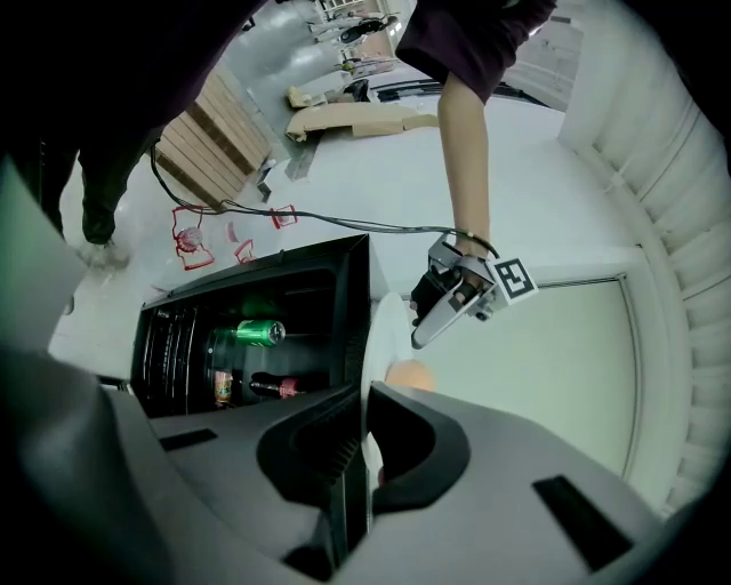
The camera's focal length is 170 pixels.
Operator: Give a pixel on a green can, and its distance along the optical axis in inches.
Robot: (262, 333), 13.5 inches
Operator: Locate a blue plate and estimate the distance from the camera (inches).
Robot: The camera can't see the blue plate from here.
